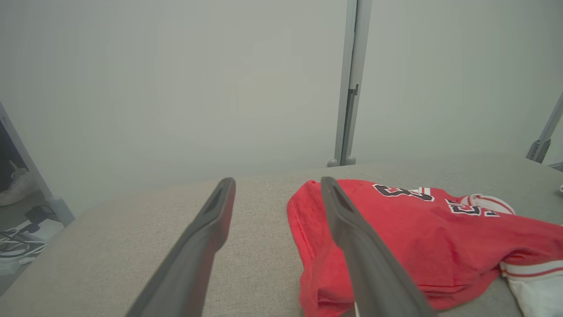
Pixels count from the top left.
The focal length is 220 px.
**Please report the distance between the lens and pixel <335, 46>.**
Roughly 63 cm from the viewpoint.

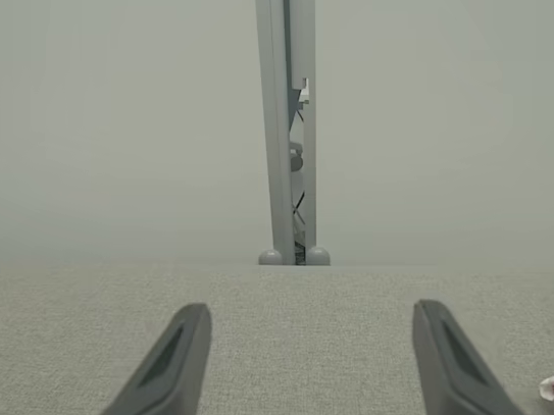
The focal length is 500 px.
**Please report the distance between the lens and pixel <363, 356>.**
Roughly 35 cm from the viewpoint.

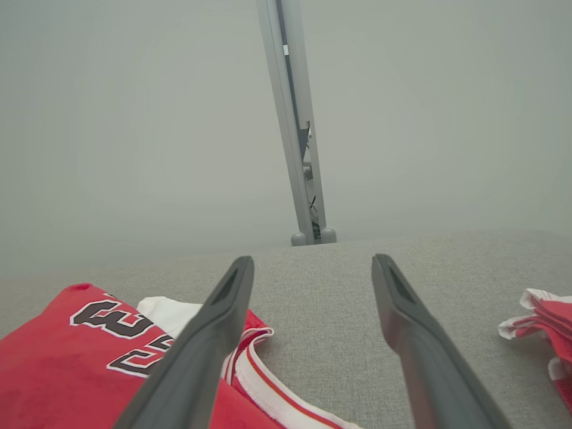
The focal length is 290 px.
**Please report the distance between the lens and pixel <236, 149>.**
Roughly 68 cm from the viewpoint.

